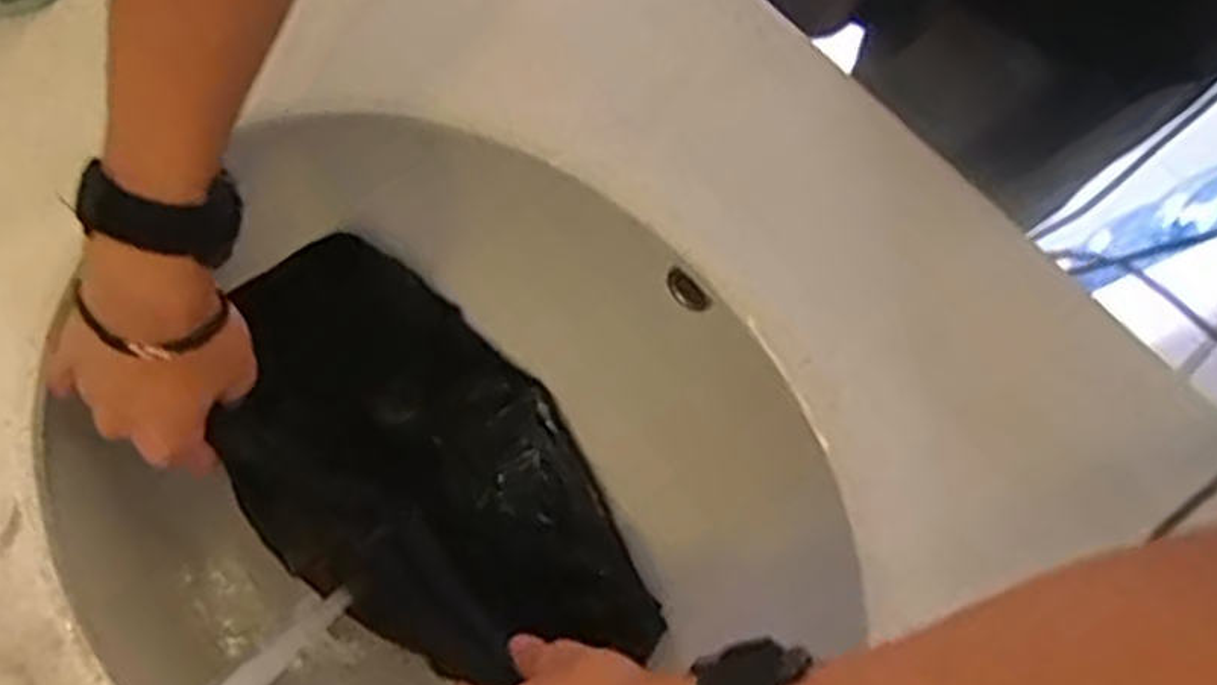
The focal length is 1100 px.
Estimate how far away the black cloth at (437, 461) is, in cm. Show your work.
Edge pixels: (233, 290), (645, 662)
Physical size ≈ 32.1 cm
Apparent size = √((645 - 233)² + (662 - 290)²) = 555 px
Depth = focal length × physical size / apparent size = 1100 × 32.1 / 555 = 63.6 cm
